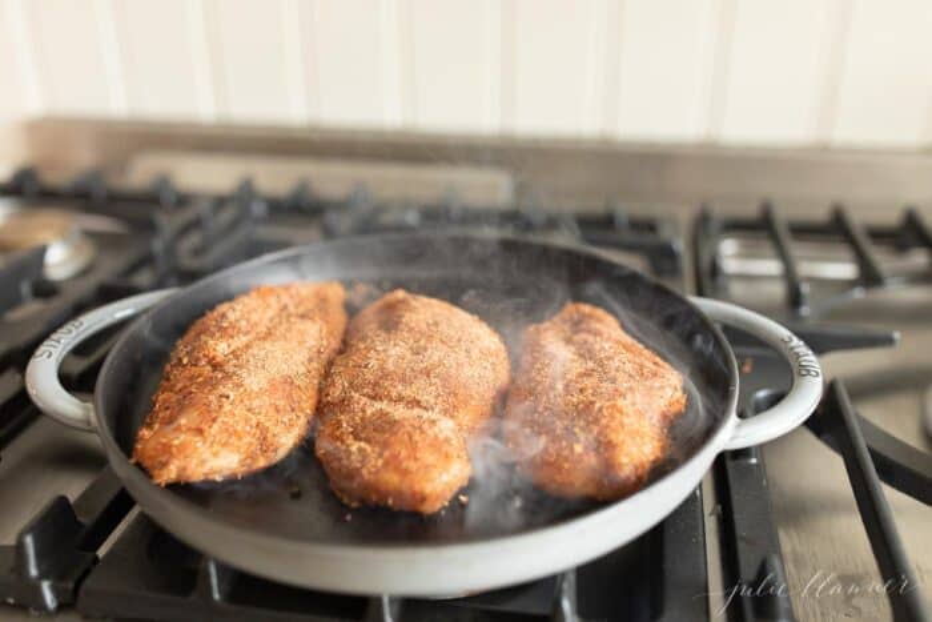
Quick question, how long is the pan rim? Measure in centimeters. No need to be exact. Tell me briefly. -> Approximately 28 cm.
Teleop here, how wide is the metal grate bar at pixel [786, 259] so I can set the jaws? Measure in centimeters. No need to be exact. Tell me briefly. -> My estimate is 1 cm.
From where the camera stands, is the cast iron pan or the pan rim closer? Tell me briefly. -> That's the pan rim.
For this photo, is the pan loop handle at pixel [792, 356] or the metal grate bar at pixel [786, 259] closer to the camera? Tell me briefly. -> Should be the pan loop handle.
